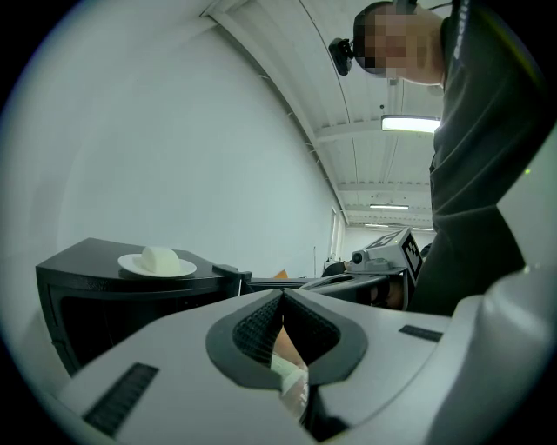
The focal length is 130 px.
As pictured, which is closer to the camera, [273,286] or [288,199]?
[273,286]

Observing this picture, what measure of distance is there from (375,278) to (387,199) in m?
4.535

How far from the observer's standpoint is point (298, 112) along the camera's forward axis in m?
1.394

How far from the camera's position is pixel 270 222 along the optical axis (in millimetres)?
1256

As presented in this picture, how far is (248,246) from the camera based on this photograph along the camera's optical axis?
3.362 ft

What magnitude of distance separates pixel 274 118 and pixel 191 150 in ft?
3.559

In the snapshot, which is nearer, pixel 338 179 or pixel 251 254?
pixel 251 254

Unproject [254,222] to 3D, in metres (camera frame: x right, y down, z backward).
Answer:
(-0.208, -0.015, -1.075)

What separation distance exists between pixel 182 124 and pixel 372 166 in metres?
3.196

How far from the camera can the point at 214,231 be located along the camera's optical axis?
2.522ft

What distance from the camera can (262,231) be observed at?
1161 millimetres

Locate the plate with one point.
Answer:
(130, 263)

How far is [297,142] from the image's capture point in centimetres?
169.2

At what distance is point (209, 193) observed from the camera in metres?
0.723

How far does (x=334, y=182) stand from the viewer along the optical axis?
9.933 feet

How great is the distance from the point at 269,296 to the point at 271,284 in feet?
0.620

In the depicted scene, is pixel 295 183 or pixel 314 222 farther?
pixel 314 222

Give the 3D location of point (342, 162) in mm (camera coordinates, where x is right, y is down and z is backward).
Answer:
(1355, -1319, -2529)
